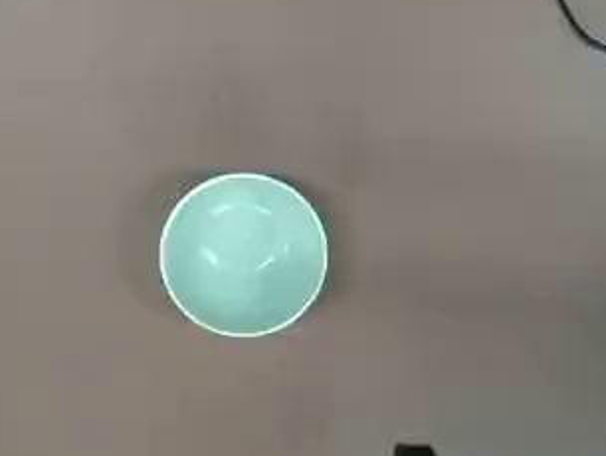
Say which is more distant from the camera: the spot at pixel (x=119, y=26) or the spot at pixel (x=517, y=413).
A) the spot at pixel (x=119, y=26)
B) the spot at pixel (x=517, y=413)

B) the spot at pixel (x=517, y=413)

Tell me how far into the scene the spot at pixel (x=573, y=266) sits, measured from the camera.
A) 43.4cm
B) 92.2cm
C) 63.3cm
D) 29.8cm

C) 63.3cm

distance camera the spot at pixel (x=357, y=326)
A) 62.7cm
B) 88.5cm

A) 62.7cm

